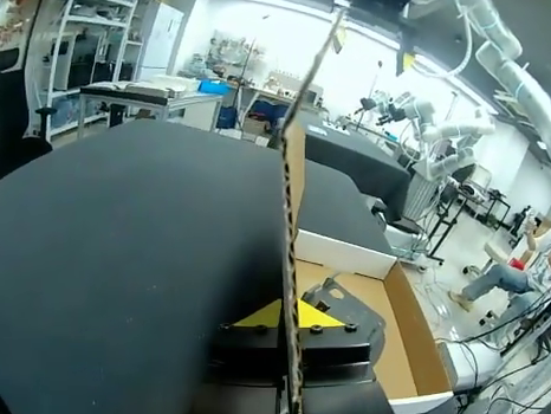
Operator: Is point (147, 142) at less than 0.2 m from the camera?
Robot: no
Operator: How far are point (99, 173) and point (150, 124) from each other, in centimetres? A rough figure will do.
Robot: ~35 cm
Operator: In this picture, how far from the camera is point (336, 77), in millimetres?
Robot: Around 3979 mm.
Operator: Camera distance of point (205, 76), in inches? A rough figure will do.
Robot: Close to 154 in.
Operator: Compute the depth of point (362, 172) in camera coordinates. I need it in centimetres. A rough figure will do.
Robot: It's about 117 cm away.
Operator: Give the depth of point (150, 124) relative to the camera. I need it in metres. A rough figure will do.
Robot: Point (150, 124) sits about 0.63 m away.
